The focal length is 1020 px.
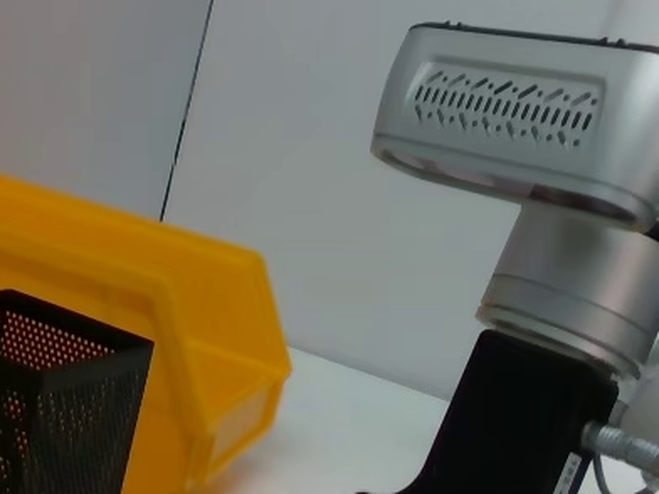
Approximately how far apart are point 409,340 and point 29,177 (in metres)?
0.346

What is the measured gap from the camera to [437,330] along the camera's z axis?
2.859ft

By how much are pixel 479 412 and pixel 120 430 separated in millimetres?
132

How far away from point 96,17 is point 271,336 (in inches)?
12.48

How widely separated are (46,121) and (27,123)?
0.023m

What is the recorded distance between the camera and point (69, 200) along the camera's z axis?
1.957 feet

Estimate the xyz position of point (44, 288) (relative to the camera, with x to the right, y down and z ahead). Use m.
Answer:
(-0.132, 0.019, 0.468)

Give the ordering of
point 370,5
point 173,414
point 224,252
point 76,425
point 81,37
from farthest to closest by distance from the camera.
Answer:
point 370,5
point 81,37
point 224,252
point 173,414
point 76,425

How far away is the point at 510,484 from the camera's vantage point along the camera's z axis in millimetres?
345

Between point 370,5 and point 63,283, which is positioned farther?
point 370,5

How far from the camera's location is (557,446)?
343 mm

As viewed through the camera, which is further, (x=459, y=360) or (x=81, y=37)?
(x=459, y=360)

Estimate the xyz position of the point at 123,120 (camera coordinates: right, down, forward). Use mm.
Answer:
(-169, -104, 834)

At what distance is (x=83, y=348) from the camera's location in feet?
1.301

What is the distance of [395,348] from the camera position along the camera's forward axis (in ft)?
2.898

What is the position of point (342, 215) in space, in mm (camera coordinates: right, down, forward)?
(11, -27, 889)

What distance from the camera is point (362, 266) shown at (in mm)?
887

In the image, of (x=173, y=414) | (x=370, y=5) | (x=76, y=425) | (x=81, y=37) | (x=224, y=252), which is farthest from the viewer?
(x=370, y=5)

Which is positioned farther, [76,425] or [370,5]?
[370,5]

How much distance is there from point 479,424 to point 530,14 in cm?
54.4

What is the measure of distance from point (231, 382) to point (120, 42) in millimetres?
345

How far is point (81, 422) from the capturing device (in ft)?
1.149

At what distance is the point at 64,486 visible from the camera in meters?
0.351
